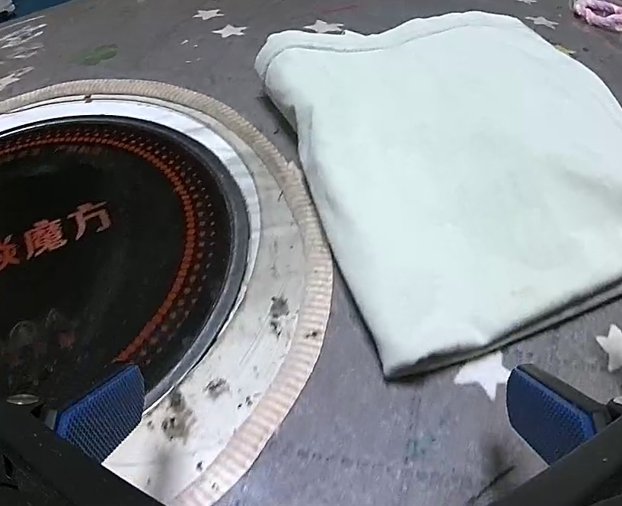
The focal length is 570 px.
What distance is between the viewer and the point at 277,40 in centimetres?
30.1

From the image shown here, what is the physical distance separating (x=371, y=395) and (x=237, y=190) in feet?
0.41

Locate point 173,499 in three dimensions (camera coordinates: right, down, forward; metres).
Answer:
(-0.043, 0.077, 0.163)

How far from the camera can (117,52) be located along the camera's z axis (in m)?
0.39

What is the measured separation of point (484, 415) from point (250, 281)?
0.10 m

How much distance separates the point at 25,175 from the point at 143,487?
203 mm

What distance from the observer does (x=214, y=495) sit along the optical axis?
16.5 cm

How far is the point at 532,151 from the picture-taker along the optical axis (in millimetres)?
238

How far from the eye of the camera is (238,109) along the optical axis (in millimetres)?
323

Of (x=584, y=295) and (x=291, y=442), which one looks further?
(x=584, y=295)

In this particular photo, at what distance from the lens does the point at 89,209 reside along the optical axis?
267 millimetres

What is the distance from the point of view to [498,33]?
311 millimetres

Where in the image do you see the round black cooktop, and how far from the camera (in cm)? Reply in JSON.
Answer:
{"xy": [33, 258], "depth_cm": 24.4}

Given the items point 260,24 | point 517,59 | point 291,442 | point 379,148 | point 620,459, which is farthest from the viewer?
point 260,24

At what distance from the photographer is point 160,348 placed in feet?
0.68

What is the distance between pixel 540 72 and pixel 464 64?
0.04m

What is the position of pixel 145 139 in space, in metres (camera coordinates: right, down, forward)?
(-0.095, -0.064, 0.310)

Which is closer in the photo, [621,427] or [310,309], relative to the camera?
[621,427]
